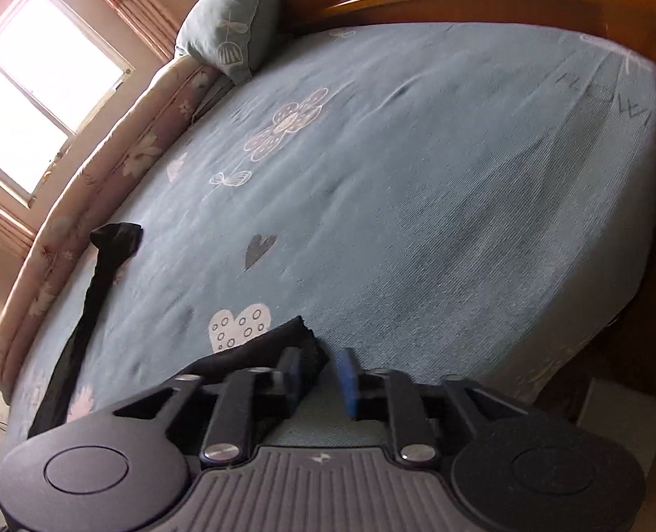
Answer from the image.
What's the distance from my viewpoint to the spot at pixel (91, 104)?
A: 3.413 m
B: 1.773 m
B
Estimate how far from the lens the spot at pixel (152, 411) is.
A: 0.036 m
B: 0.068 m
B
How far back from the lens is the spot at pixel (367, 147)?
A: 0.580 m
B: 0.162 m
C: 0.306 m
C
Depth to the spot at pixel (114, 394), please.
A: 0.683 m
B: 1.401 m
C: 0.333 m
C
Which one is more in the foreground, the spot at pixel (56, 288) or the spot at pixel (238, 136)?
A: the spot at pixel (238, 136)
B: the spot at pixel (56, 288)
A
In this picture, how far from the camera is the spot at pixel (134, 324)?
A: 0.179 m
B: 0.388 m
B
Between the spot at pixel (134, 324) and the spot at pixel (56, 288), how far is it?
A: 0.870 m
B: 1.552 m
A
